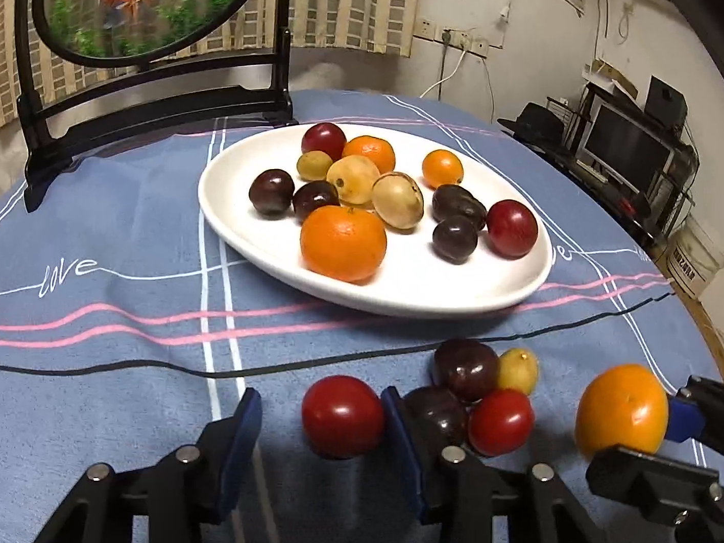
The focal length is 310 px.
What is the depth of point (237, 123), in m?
0.373
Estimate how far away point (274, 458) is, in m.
0.112
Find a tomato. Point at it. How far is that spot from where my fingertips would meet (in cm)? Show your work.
Where the fingertips would meet: pixel (318, 396), depth ≈ 13.1 cm
Tomato: pixel (344, 417), depth ≈ 10.0 cm
Forward = object depth − fingertip depth = 10.0 − 13.1 = -3.1 cm
Right of the fingertips ≈ 0.9 cm
Down from the fingertips ≈ -0.1 cm
Straight-line distance = √(forward² + right² + down²) = √((-3.1)² + 0.9² + (-0.1)²) = 3.2 cm
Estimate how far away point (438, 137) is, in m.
0.344
